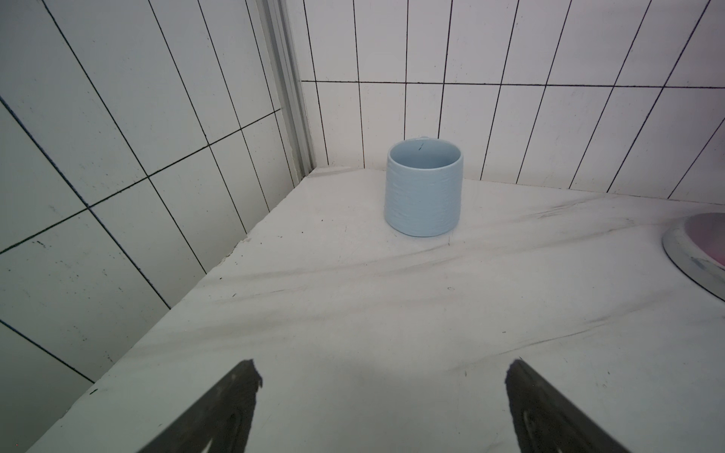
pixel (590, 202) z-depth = 14 in.
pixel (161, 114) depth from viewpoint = 11 in.
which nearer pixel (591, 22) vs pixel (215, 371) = Pixel (215, 371).
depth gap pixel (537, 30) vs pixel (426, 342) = 4 in.
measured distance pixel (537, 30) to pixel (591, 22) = 2 in.
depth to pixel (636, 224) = 12 in.
